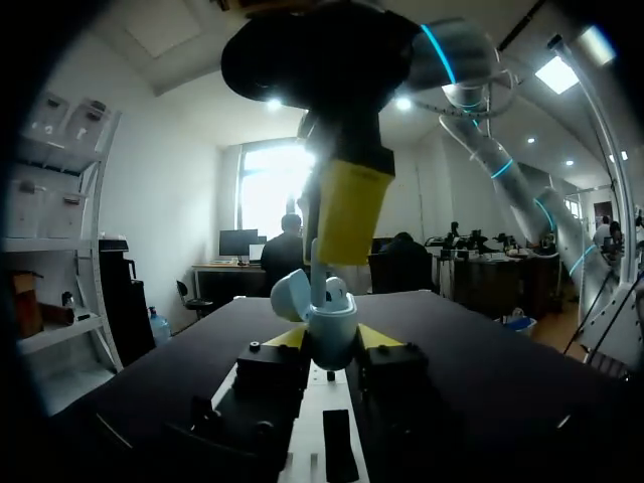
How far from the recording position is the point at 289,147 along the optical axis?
2.819 m

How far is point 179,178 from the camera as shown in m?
1.853

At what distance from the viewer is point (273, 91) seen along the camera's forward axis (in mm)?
106

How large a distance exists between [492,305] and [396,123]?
7.858 feet

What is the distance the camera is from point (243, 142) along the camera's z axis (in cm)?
268.6

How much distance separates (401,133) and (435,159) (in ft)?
2.021

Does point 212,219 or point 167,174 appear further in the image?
point 212,219

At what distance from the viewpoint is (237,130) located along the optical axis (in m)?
2.354

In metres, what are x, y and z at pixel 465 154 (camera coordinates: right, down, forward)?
(1.988, -1.363, 2.478)

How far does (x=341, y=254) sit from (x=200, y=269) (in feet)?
7.795

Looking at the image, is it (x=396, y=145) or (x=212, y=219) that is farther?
(x=396, y=145)

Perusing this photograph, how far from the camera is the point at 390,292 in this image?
132.5 centimetres

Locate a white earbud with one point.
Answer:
[337,292]

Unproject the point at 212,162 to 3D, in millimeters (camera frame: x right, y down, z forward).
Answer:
(-1685, -1185, 2495)

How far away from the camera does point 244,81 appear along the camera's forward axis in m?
0.096

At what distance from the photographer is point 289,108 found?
81.60 inches

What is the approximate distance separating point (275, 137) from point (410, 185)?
2.076 metres

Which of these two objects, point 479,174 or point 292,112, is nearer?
point 292,112
